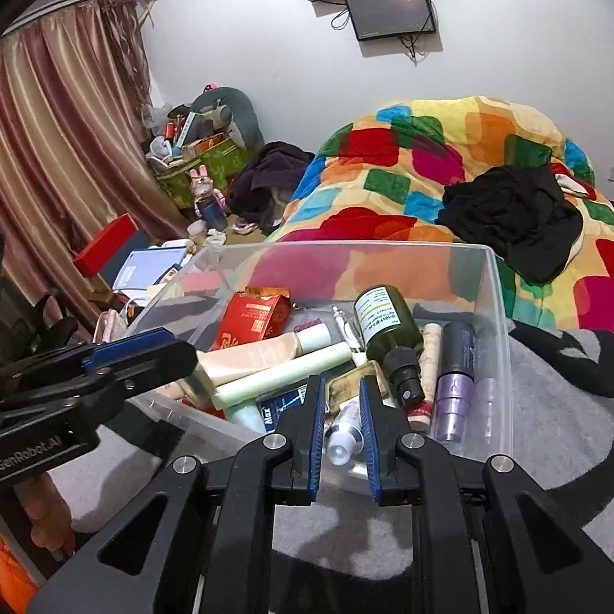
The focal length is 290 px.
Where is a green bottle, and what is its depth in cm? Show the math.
Position in the image: (392, 335)
Endpoints: (368, 359), (421, 334)
Span in pixels = √((421 - 368)² + (359 - 334)²) = 59 px
Physical span ≈ 3.9 cm
Distance = focal length · physical span / span in pixels = 290 · 3.9 / 59 = 19.2 cm
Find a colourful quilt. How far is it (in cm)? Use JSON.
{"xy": [376, 180], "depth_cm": 60.4}
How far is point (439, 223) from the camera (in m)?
0.516
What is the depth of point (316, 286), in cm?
25.4
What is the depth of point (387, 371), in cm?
18.0
